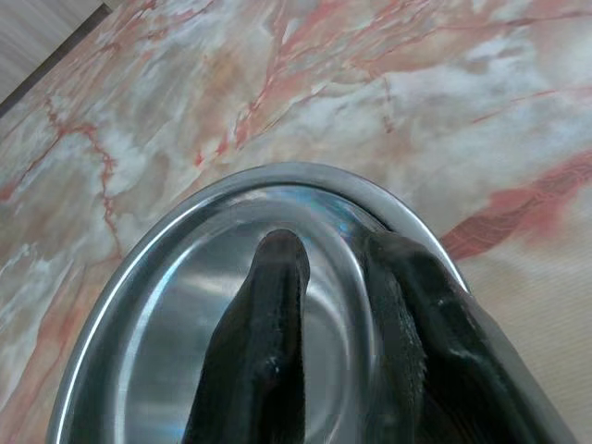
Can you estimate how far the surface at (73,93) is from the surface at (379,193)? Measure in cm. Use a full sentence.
The actual distance between the surface at (379,193) and the surface at (73,93) is close to 58.1 cm.
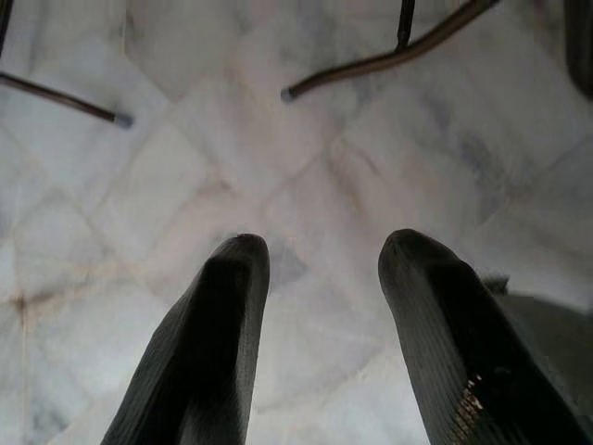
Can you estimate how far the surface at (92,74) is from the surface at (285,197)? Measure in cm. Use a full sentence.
The actual distance between the surface at (285,197) and the surface at (92,74) is close to 53.1 cm.
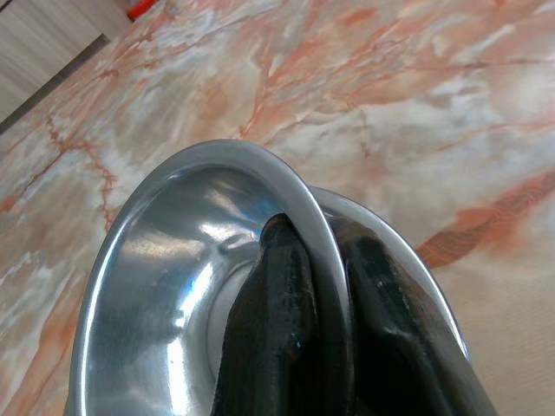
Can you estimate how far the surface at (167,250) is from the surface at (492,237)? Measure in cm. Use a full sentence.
The actual distance between the surface at (492,237) and the surface at (167,250) is close to 13.4 cm.
